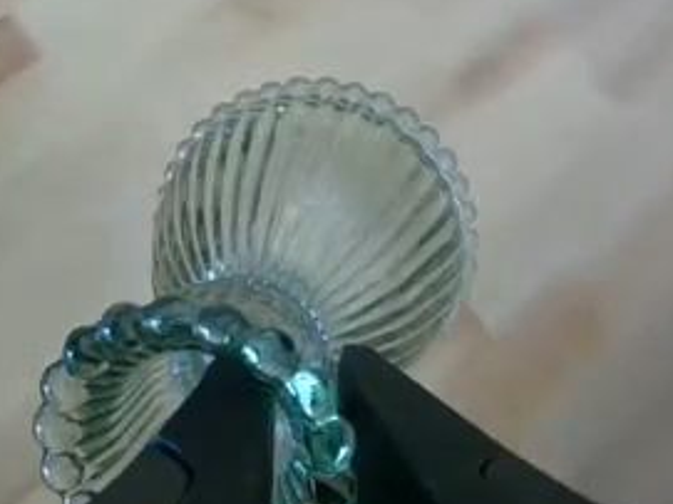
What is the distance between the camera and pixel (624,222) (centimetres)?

44.0 centimetres.

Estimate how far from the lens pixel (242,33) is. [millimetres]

366 millimetres.

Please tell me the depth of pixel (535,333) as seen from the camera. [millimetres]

427 millimetres.

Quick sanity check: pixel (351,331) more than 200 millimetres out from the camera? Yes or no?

No.

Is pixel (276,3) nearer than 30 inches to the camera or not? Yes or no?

Yes.

